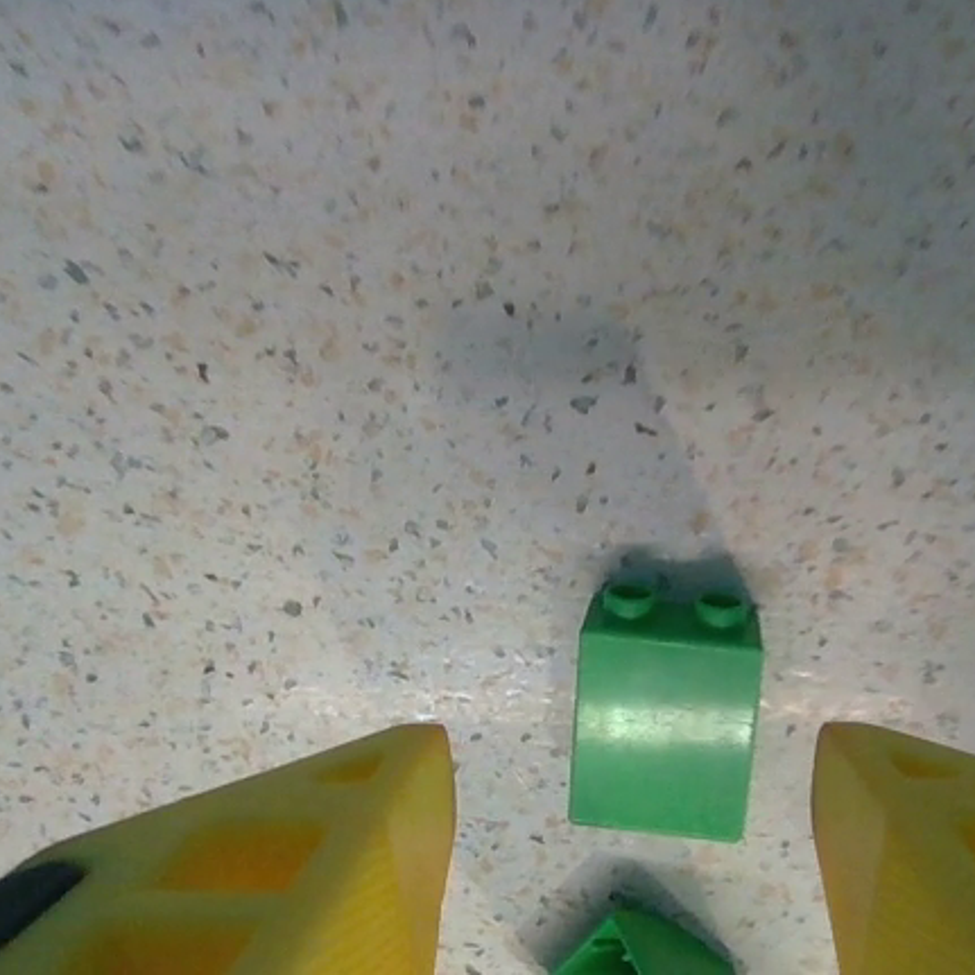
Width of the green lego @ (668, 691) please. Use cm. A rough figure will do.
Approximately 3 cm.

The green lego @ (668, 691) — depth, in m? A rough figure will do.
Its depth is about 0.15 m.

